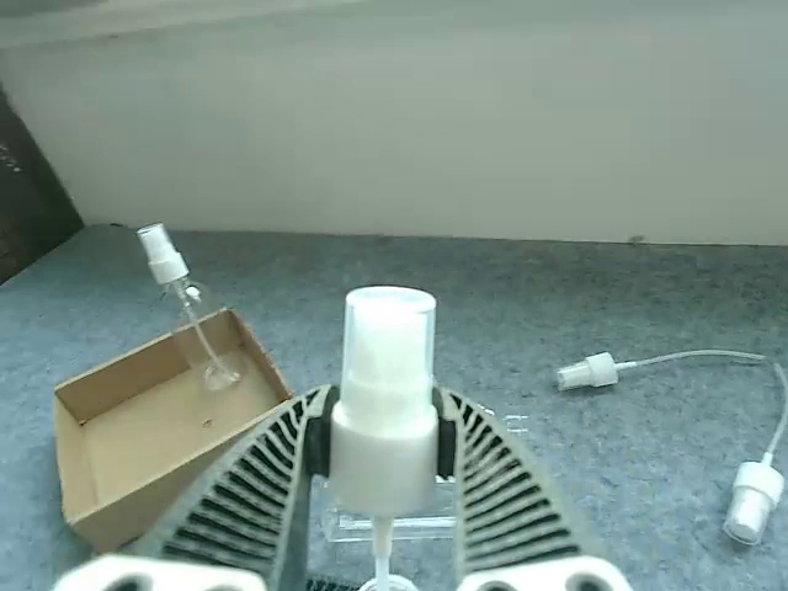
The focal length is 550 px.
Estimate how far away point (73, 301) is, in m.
0.62
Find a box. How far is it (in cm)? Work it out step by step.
Location: (91, 494)
Endpoints: (61, 494), (245, 327)
Apparent size = sqrt((245 - 61)^2 + (494 - 327)^2) = 248 px
Real size: about 17.9 cm
Depth = focal length * real size / apparent size = 550 * 17.9 / 248 = 39.7 cm
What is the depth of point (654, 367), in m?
0.41
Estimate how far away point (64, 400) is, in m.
0.45
